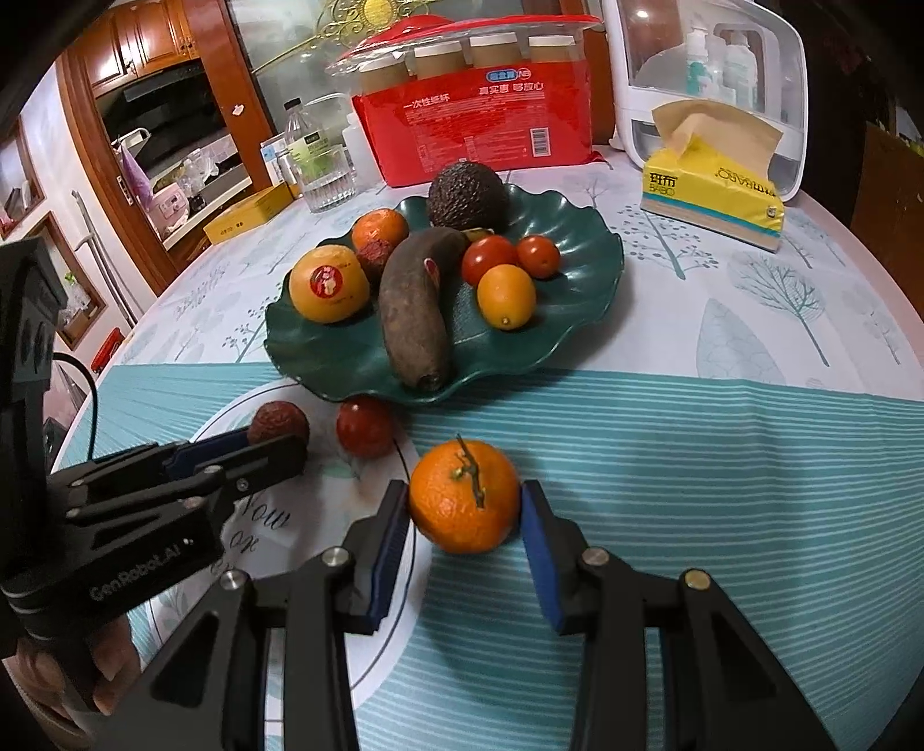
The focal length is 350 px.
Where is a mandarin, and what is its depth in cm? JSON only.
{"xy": [462, 491], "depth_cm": 10.8}
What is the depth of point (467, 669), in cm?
9.7
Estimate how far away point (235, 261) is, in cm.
41.2
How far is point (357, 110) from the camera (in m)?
0.32
